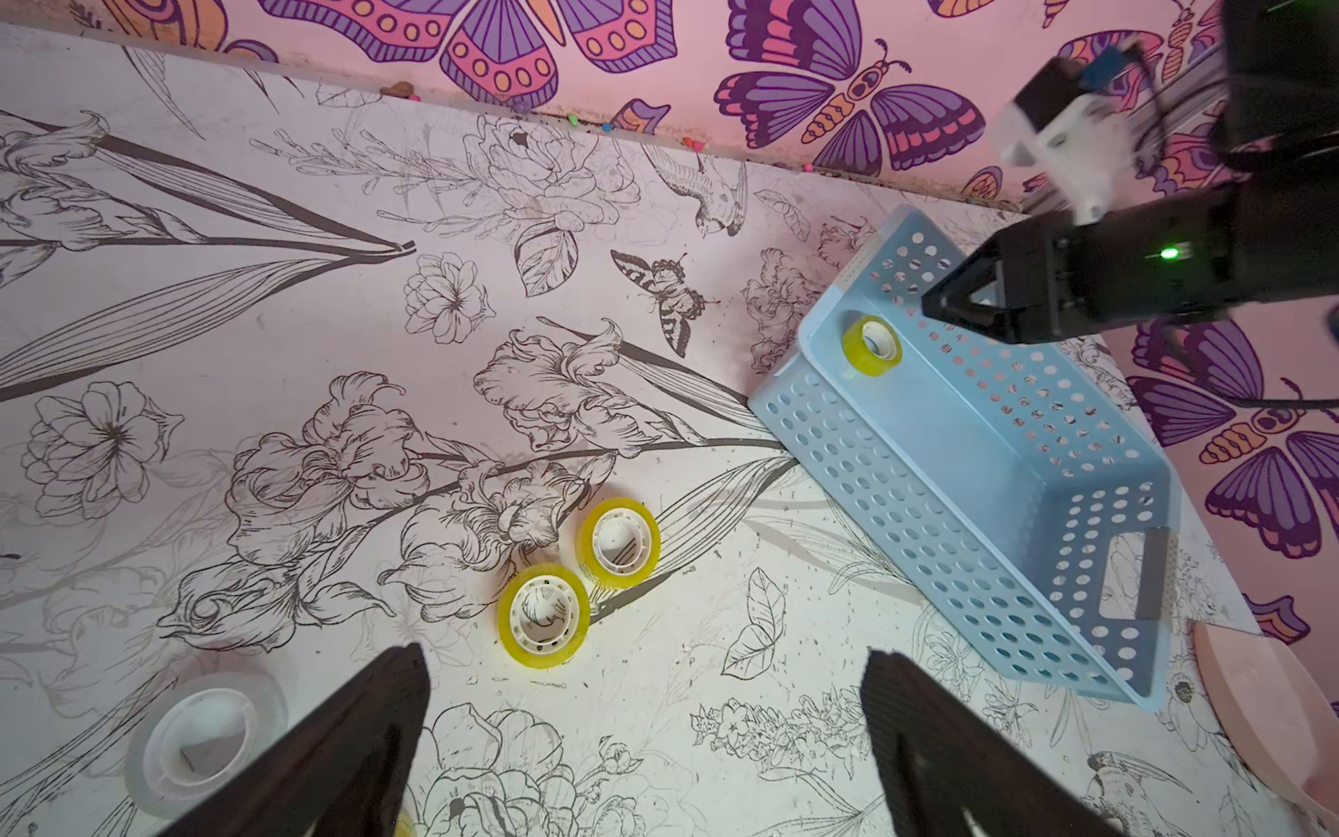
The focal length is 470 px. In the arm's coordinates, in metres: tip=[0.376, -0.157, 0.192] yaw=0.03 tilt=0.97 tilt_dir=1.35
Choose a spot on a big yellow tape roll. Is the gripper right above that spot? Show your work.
Big yellow tape roll: at (546, 602)
Spot straight below the gripper: (538, 666)
Offset right in the picture ≈ 0.004 m
Offset up in the picture ≈ 0.029 m
Picture right, in the arm's axes = (cos(yaw), sin(yaw)) = (cos(0.03), sin(0.03)) = (1.000, 0.030)
Picture up, in the arm's axes = (-sin(yaw), cos(yaw)) = (-0.030, 1.000)
Move = offset right · picture right + offset up · picture up = 0.004 · (1.000, 0.030) + 0.029 · (-0.030, 1.000) = (0.003, 0.029) m
Goal = tip + move = (0.376, -0.157) + (0.003, 0.029) = (0.379, -0.128) m
Length of the move = √(0.003² + 0.029²) = 0.029 m
Lined up (within 0.02 m)? 0.029 ≥ 0.02, so no
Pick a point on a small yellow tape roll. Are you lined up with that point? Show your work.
Small yellow tape roll: at (872, 344)
Spot straight below the gripper: (538, 666)
Offset right in the picture ≈ 0.269 m
Offset up in the picture ≈ 0.237 m
Picture right, in the arm's axes = (cos(yaw), sin(yaw)) = (cos(0.03), sin(0.03)) = (1.000, 0.030)
Picture up, in the arm's axes = (-sin(yaw), cos(yaw)) = (-0.030, 1.000)
Move = offset right · picture right + offset up · picture up = 0.269 · (1.000, 0.030) + 0.237 · (-0.030, 1.000) = (0.262, 0.245) m
Goal = tip + move = (0.376, -0.157) + (0.262, 0.245) = (0.638, 0.088) m
Length of the move = √(0.262² + 0.245²) = 0.359 m
Lined up (within 0.02 m)? 0.359 ≥ 0.02, so no
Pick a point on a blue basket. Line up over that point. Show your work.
Blue basket: at (978, 457)
Spot straight below the gripper: (538, 666)
Offset right in the picture ≈ 0.376 m
Offset up in the picture ≈ 0.152 m
Picture right, in the arm's axes = (cos(yaw), sin(yaw)) = (cos(0.03), sin(0.03)) = (1.000, 0.030)
Picture up, in the arm's axes = (-sin(yaw), cos(yaw)) = (-0.030, 1.000)
Move = offset right · picture right + offset up · picture up = 0.376 · (1.000, 0.030) + 0.152 · (-0.030, 1.000) = (0.371, 0.163) m
Goal = tip + move = (0.376, -0.157) + (0.371, 0.163) = (0.747, 0.006) m
Length of the move = √(0.371² + 0.163²) = 0.405 m
Lined up to begin with (within 0.02 m)? 0.405 ≥ 0.02, so no
